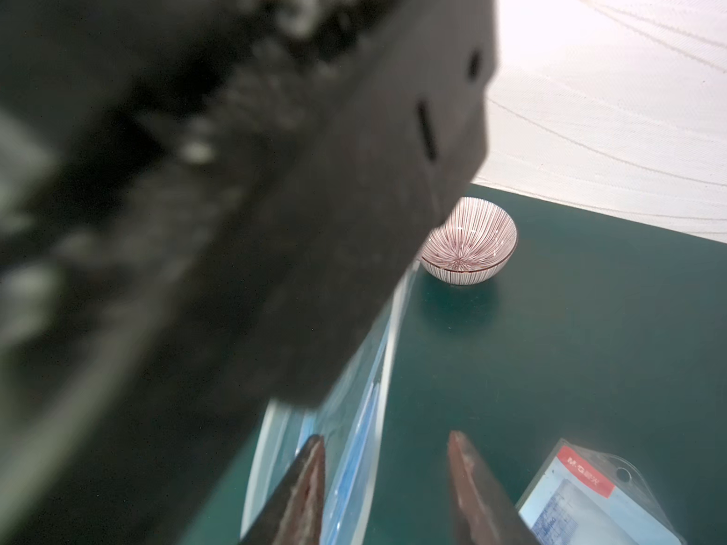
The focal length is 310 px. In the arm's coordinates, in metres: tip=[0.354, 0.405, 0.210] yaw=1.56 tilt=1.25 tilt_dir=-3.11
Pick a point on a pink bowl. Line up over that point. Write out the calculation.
Pink bowl: pixel (469, 248)
Where the gripper would land: (416, 543)
Error right in the image ≈ 0.083 m
Error up in the image ≈ 0.264 m
Image right, in the arm's axes = (cos(yaw), sin(yaw)) = (cos(1.56), sin(1.56)) = (0.011, 1.000)
Image up, in the arm's axes = (-sin(yaw), cos(yaw)) = (-1.000, 0.011)
Move = error right × image right + error up × image up = 0.083 × (0.011, 1.000) + 0.264 × (-1.000, 0.011) = (-0.263, 0.086) m
Goal = tip + move = (0.354, 0.405) + (-0.263, 0.086) = (0.091, 0.491) m
Length of the move = √((-0.263)² + 0.086²) = 0.277 m
Lined up before moving (within 0.02 m)? 0.277 ≥ 0.02, so no
